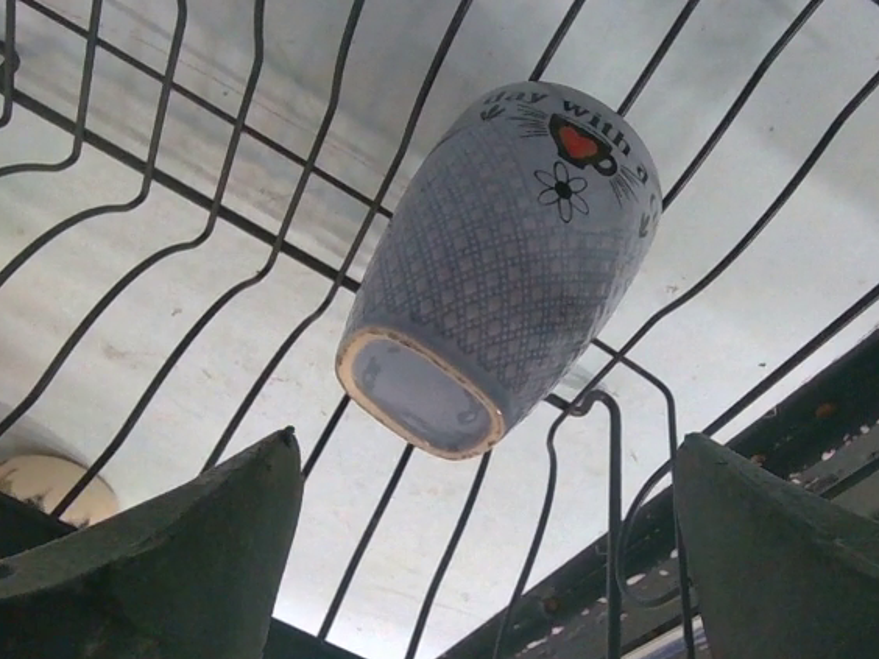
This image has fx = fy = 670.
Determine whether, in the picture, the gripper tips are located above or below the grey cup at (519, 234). below
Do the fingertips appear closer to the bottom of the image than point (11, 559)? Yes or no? no
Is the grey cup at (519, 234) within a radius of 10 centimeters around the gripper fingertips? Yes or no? yes
